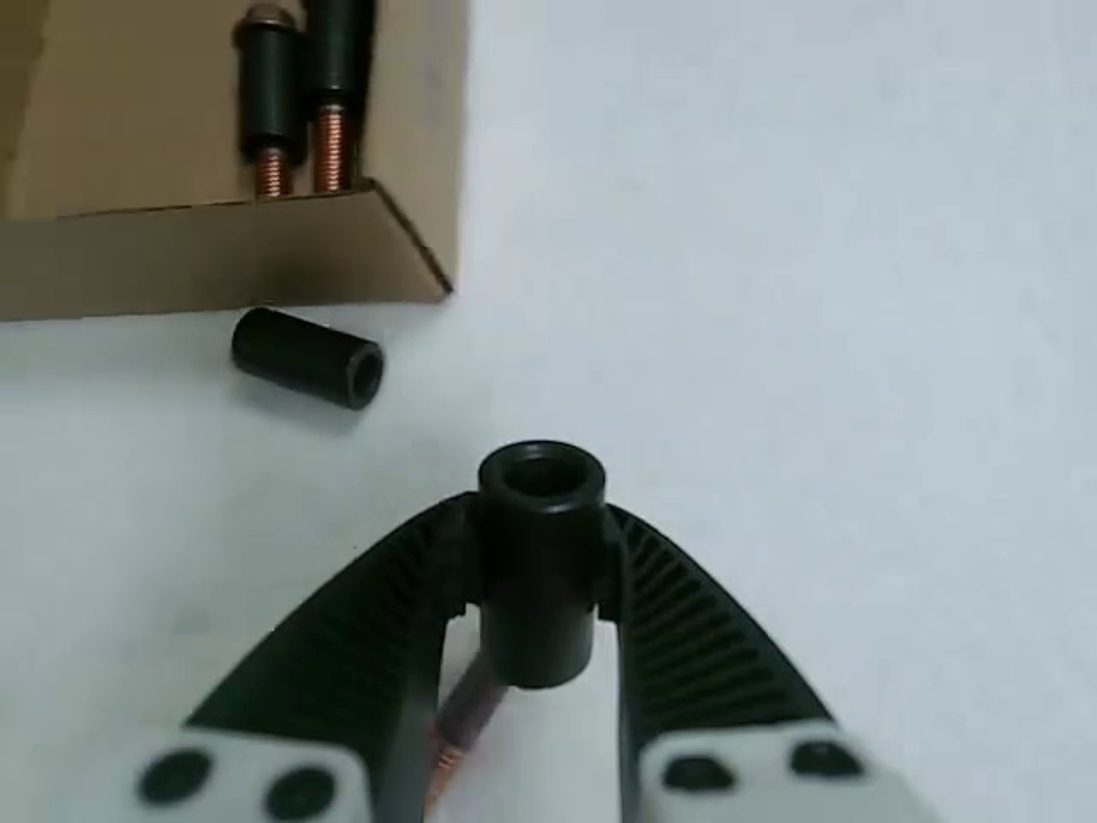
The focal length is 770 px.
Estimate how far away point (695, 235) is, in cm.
19.5
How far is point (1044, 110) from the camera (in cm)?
19.0
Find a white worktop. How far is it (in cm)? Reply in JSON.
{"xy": [823, 258], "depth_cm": 18.9}
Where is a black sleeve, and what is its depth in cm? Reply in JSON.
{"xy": [544, 568], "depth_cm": 12.2}
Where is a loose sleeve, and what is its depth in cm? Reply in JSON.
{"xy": [311, 359], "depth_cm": 19.0}
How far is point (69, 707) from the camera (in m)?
0.18
